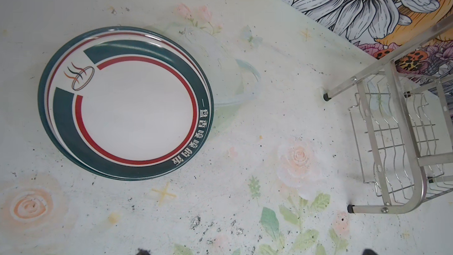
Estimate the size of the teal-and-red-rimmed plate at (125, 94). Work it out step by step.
Real span: about 19.8 cm
Edges: (125, 26), (125, 179)
Span in the image = 179 - 26 = 153 px
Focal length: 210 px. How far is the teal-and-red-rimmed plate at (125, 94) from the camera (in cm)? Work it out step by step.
Distance = focal length * real span / span in the image = 210 * 19.8 / 153 = 27.2 cm
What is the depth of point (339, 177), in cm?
44.3
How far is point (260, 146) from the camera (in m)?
0.378
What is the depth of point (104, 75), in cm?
28.7
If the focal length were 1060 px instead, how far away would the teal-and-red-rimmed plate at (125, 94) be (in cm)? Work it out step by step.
Distance = focal length * real span / span in the image = 1060 * 19.8 / 153 = 137.2 cm
